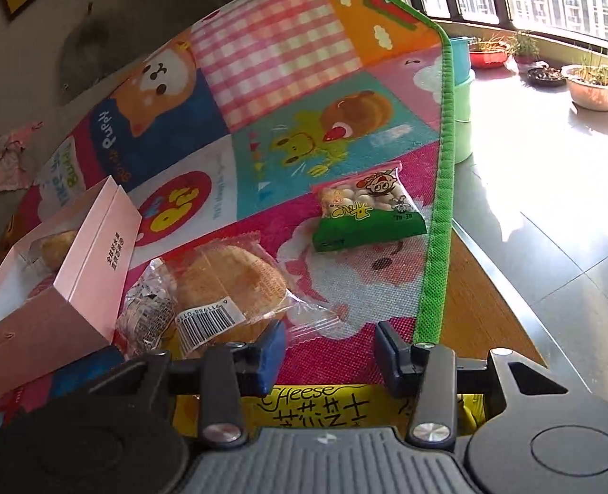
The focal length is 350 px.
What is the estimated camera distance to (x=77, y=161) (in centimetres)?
45.4

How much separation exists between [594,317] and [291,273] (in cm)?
76.1

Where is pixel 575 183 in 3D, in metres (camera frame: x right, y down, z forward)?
(0.870, -0.206, 0.889)

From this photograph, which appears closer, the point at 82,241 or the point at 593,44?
the point at 82,241

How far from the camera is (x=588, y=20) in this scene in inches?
47.07

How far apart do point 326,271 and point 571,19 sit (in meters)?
2.34

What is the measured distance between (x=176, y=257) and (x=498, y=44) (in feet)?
7.86

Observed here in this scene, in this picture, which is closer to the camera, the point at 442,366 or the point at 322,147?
the point at 442,366

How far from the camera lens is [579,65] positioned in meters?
1.22

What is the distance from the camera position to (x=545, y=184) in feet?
3.09

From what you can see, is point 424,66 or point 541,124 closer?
point 424,66

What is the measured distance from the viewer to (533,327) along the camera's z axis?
0.473 ft

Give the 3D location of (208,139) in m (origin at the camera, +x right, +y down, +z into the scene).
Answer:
(-0.127, -0.141, 0.443)

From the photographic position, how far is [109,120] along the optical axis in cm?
44.3

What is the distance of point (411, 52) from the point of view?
1.326 feet

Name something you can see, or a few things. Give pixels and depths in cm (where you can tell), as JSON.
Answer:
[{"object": "yellow cheese pack", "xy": [318, 409]}, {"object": "small silver wrapper", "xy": [147, 318], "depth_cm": 22.1}, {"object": "wrapped bread", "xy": [232, 285], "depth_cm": 19.1}, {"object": "green snack bag", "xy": [365, 214], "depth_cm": 22.4}]

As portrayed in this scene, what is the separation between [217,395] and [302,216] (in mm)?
212

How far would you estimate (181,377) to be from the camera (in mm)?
88
